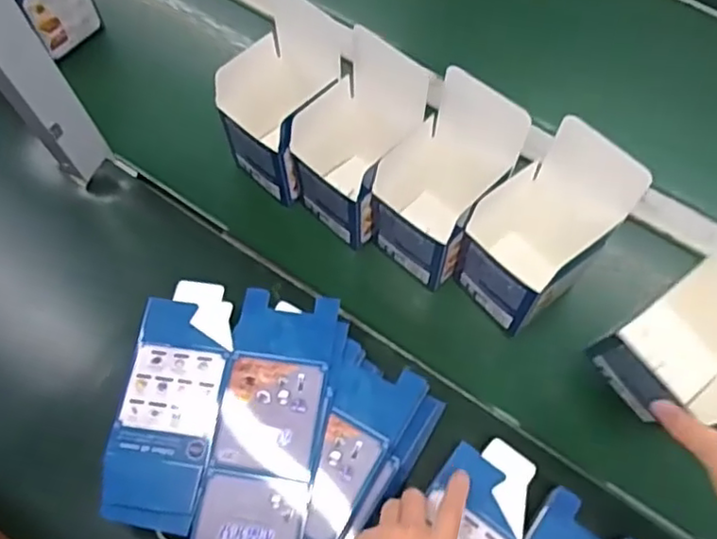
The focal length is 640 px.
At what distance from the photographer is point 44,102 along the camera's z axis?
21.47 inches

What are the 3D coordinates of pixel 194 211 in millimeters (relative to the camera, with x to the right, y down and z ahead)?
(-163, -57, 639)

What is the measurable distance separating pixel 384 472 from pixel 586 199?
0.265m

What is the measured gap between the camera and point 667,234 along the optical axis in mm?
620

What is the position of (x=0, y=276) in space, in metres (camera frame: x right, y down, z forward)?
(-0.377, 0.008, 0.678)

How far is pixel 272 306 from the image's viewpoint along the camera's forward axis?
0.535 metres

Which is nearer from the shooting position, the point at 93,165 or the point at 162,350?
the point at 162,350

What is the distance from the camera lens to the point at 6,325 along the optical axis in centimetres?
67.6

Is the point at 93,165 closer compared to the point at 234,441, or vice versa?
the point at 234,441

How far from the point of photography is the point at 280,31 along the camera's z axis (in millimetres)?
590

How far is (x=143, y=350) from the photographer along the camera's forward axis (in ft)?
1.709

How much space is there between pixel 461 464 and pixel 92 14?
60.9 cm

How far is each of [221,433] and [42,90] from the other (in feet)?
1.052

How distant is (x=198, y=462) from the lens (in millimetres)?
485

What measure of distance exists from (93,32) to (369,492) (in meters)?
0.574

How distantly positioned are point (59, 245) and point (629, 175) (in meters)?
0.581

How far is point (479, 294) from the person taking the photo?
1.921 feet

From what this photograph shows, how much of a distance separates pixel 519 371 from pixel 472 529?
7.68 inches

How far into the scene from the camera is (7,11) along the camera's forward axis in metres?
0.475

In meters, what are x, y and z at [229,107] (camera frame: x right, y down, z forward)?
(-0.120, -0.150, 0.596)

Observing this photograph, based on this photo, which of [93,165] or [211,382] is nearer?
[211,382]
